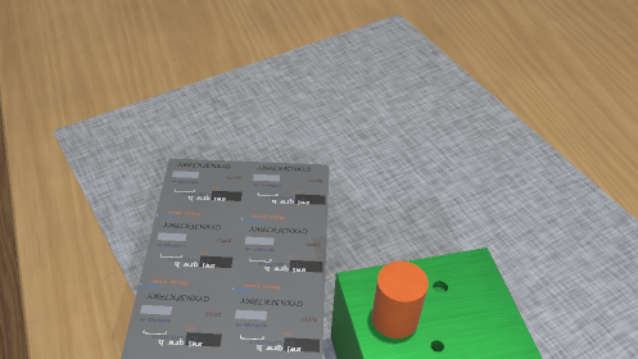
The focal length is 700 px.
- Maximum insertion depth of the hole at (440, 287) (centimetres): 0.6 centimetres
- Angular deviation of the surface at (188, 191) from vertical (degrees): 90 deg
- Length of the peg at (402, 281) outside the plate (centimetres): 3.3 centimetres
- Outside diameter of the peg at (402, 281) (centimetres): 2.5 centimetres
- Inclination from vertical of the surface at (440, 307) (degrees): 90 deg
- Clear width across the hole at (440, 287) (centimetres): 0.8 centimetres
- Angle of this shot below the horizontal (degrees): 46 deg
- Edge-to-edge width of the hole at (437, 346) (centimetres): 0.7 centimetres
